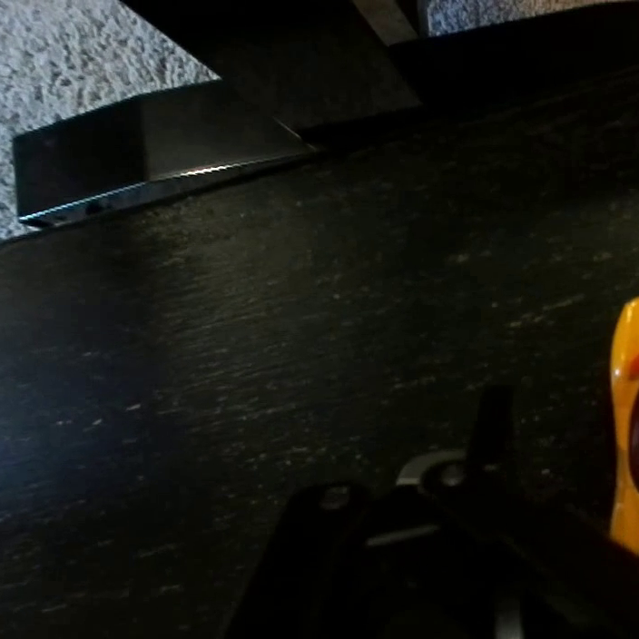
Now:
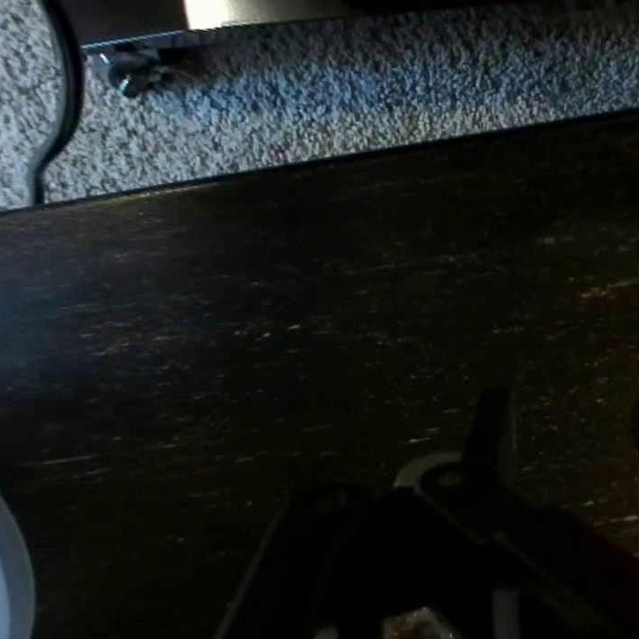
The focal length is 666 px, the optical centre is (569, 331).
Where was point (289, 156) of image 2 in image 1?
hidden
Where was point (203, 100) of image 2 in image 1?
hidden
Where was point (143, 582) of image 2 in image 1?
out of view
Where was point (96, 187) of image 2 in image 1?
hidden
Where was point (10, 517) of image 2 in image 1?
out of view
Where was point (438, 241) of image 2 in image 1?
[320, 275]
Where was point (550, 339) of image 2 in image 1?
[471, 389]
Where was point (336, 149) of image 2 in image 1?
hidden
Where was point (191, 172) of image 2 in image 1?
hidden
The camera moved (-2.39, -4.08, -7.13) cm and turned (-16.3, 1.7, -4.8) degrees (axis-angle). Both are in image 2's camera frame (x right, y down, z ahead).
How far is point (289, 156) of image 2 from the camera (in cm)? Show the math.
Same point in image 1: hidden, so can't triangulate
Depth by eye ≈ 64.4 cm
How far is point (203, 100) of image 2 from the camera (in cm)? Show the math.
Same point in image 1: hidden, so can't triangulate
Depth by eye ≈ 64.1 cm
